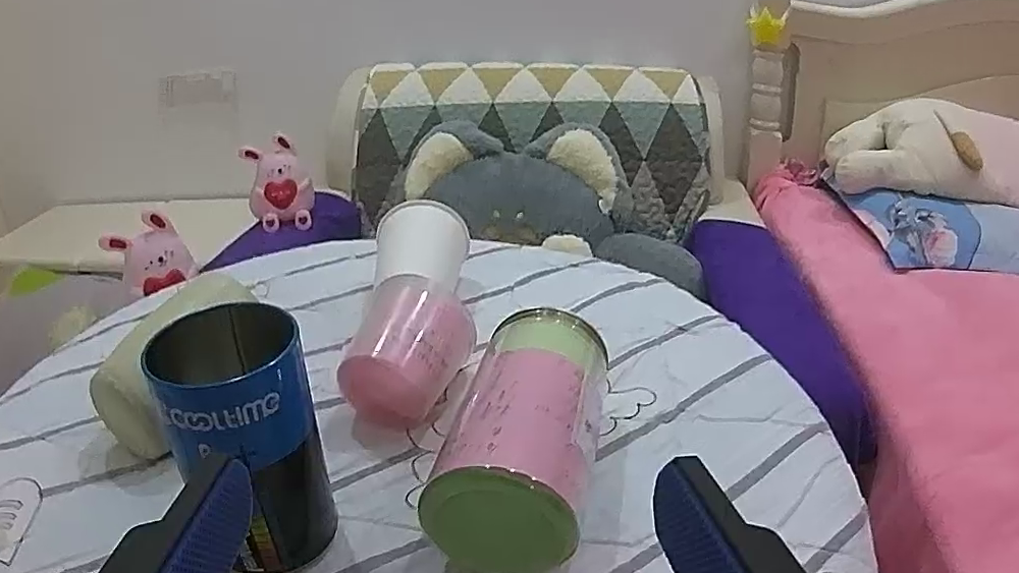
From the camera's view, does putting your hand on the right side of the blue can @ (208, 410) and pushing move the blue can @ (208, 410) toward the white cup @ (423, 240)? no
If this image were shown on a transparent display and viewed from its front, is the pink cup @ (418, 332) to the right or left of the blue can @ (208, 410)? right
